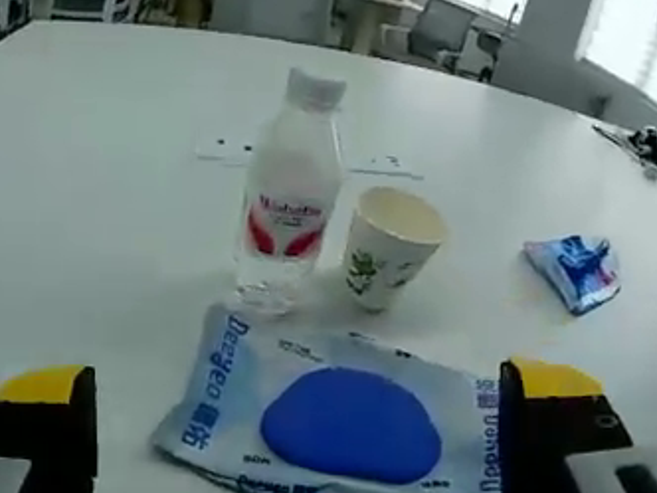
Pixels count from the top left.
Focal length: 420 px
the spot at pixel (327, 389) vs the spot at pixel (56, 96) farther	The spot at pixel (56, 96)
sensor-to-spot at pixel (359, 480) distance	21.4 cm
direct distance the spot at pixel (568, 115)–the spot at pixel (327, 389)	137.5 cm
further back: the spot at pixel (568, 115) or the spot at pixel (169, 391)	The spot at pixel (568, 115)
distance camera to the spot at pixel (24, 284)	24.8 cm
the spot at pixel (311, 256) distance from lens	26.9 cm
